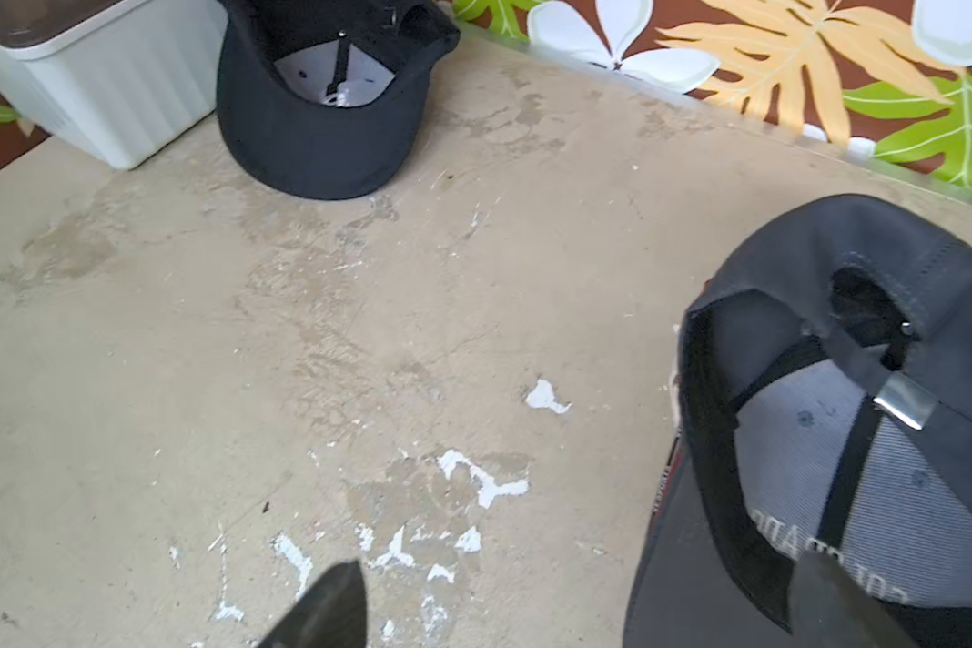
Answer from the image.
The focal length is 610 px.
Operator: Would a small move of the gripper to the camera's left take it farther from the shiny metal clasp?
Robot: yes
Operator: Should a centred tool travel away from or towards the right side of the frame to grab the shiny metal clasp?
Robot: towards
